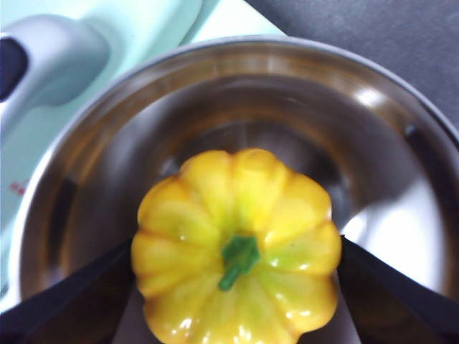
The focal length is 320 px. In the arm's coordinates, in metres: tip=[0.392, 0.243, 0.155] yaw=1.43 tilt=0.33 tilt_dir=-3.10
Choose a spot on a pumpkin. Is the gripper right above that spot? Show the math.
Pumpkin: at (216, 201)
Where the gripper would land: (237, 248)
Offset right in the picture ≈ -0.006 m
Offset up in the picture ≈ 0.021 m
Picture right, in the arm's axes = (cos(yaw), sin(yaw)) = (cos(1.43), sin(1.43)) = (0.140, 0.990)
Picture up, in the arm's axes = (-sin(yaw), cos(yaw)) = (-0.990, 0.140)
Move = offset right × picture right + offset up × picture up = -0.006 × (0.140, 0.990) + 0.021 × (-0.990, 0.140) = (-0.022, -0.003) m
New position = tip + move = (0.392, 0.243) + (-0.022, -0.003) = (0.370, 0.240) m
Length of the move = √((-0.022)² + (-0.003)²) = 0.022 m
Lined up (within 0.02 m)? 0.022 ≥ 0.02, so no
